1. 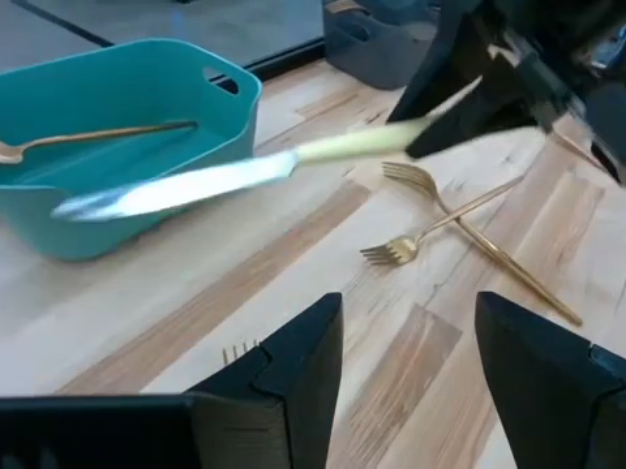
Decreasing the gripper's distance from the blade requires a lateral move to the left.
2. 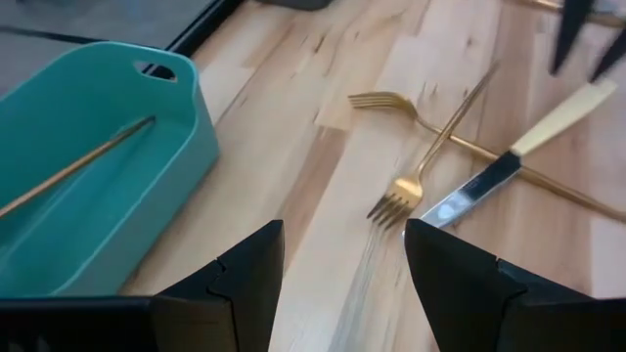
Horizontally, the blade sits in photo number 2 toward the right.
